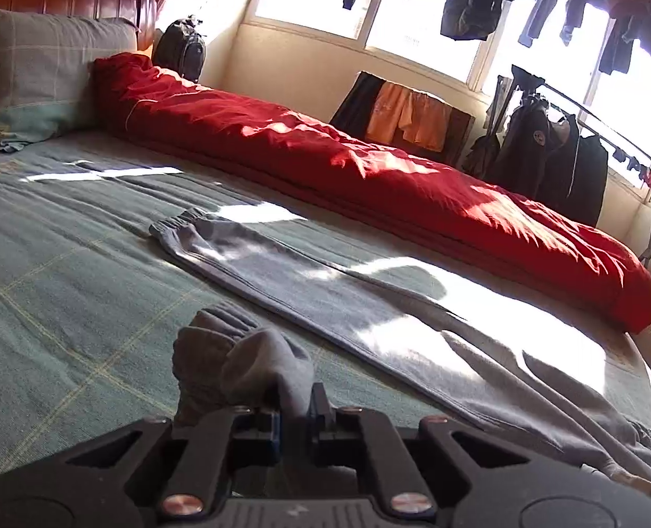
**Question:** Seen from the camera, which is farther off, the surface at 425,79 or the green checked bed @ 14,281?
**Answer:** surface at 425,79

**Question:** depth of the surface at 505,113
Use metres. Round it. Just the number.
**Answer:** 1.76

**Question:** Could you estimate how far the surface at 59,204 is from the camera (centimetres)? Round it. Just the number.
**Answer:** 51

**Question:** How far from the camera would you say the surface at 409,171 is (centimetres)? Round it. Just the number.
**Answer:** 98

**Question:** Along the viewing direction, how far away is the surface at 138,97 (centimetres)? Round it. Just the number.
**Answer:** 90

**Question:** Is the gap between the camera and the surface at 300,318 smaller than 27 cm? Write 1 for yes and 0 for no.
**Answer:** 0

